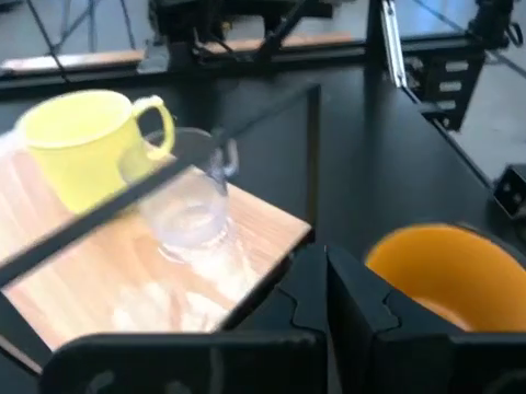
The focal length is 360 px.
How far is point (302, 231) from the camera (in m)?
0.32
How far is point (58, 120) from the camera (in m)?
0.30
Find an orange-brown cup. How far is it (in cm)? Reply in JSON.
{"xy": [436, 261], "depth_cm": 25.8}
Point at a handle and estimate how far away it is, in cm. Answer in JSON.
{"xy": [147, 103], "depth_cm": 33.2}
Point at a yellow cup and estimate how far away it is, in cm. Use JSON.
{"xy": [73, 152], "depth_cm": 27.0}
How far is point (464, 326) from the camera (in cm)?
27.2
